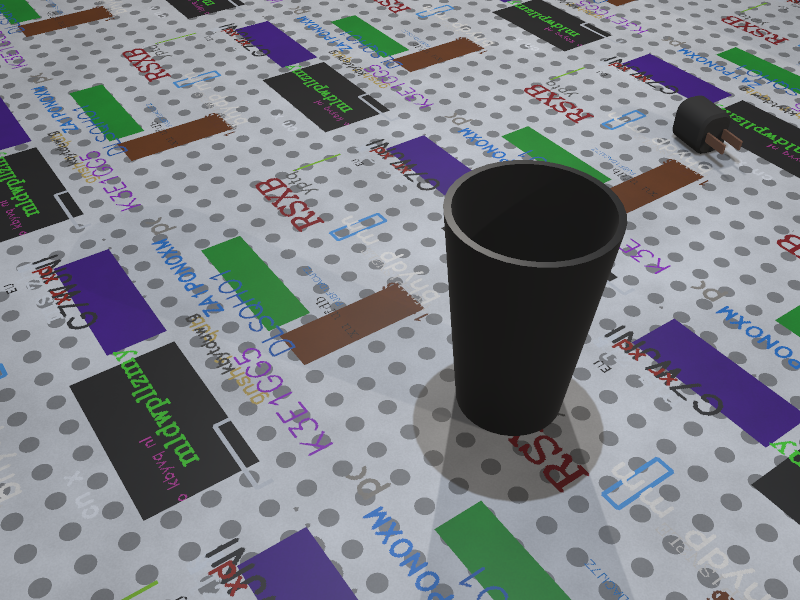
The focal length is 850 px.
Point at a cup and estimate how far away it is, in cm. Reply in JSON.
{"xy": [521, 301], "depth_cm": 30.9}
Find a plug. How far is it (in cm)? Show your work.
Location: (704, 126)
Edge pixels: (693, 149), (722, 110)
Span in the image = sqrt((722 - 693)^2 + (149 - 110)^2) = 49 px
Actual span: about 2.9 cm
Depth = focal length * actual span / span in the image = 850 * 2.9 / 49 = 50.3 cm
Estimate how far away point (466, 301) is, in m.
0.326
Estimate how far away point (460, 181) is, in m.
0.335
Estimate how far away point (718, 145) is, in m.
0.526
